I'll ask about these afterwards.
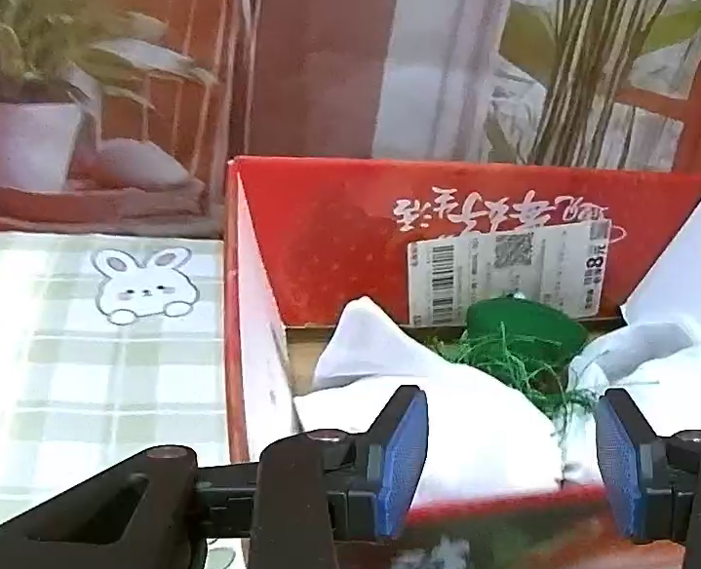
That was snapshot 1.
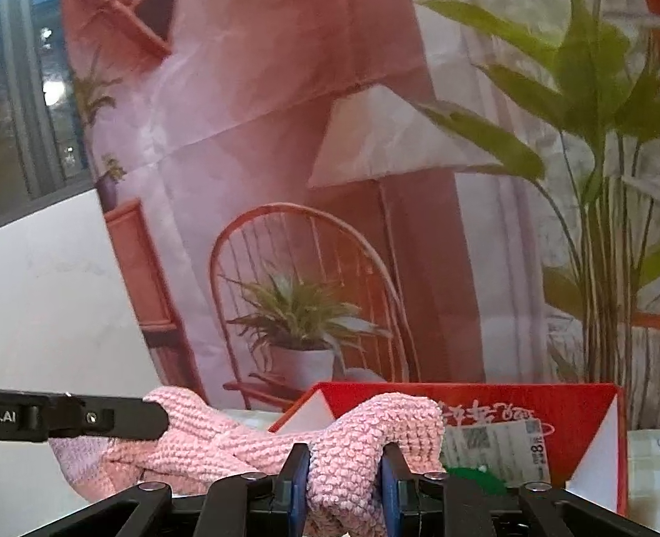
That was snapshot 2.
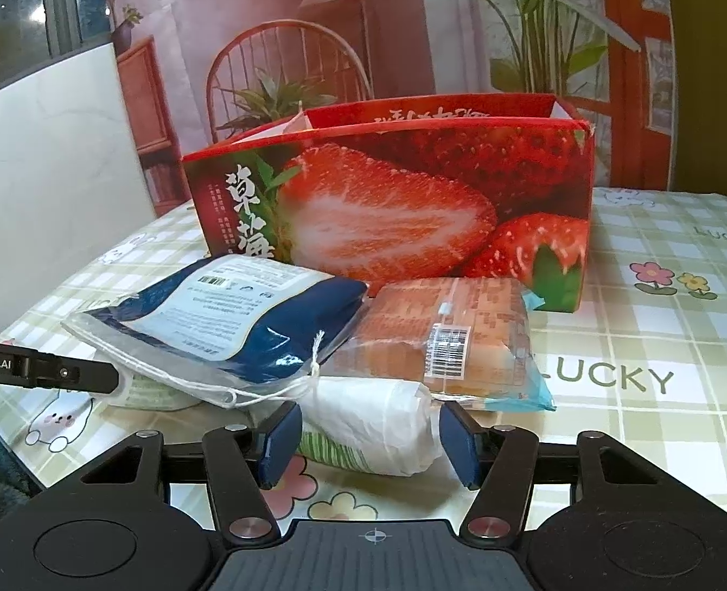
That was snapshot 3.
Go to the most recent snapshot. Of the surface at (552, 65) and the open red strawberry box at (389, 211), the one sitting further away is the surface at (552, 65).
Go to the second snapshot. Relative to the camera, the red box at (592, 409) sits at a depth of 13.6 inches.
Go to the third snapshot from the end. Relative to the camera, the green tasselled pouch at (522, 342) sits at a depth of 16.6 inches.
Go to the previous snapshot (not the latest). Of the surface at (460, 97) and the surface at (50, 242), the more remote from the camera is the surface at (50, 242).
